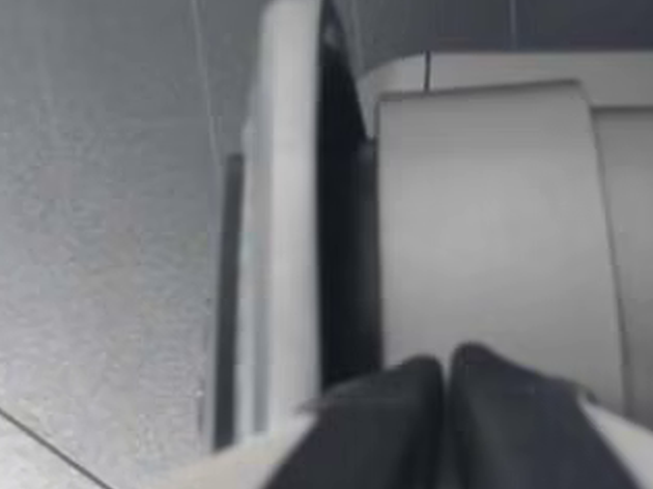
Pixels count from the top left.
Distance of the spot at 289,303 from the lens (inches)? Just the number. 6.0
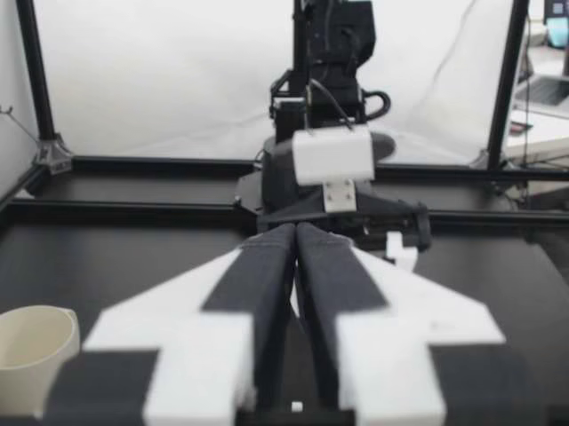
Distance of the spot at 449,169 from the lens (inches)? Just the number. 34.1
